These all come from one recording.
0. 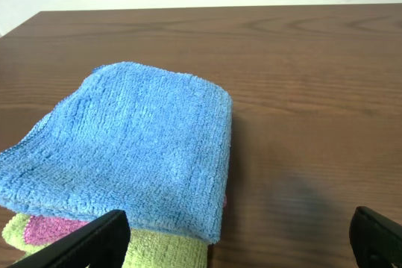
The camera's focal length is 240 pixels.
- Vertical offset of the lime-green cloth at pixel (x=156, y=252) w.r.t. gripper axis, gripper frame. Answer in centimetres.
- 8.8 centimetres down.
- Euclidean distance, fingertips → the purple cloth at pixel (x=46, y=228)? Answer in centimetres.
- 14.7 centimetres.
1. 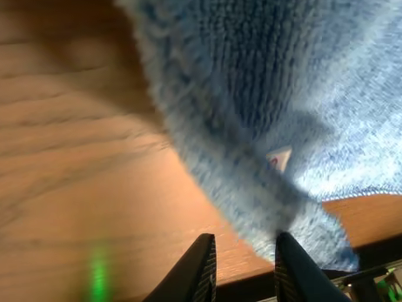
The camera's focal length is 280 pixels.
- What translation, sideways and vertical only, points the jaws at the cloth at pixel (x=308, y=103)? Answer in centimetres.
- 2.3 centimetres to the right, then 4.4 centimetres up.
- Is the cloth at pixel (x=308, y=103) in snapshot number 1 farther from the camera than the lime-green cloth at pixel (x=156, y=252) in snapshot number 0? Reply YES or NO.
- NO.
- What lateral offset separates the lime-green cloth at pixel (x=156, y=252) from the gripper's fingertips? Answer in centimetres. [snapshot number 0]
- 5.9 centimetres to the left.
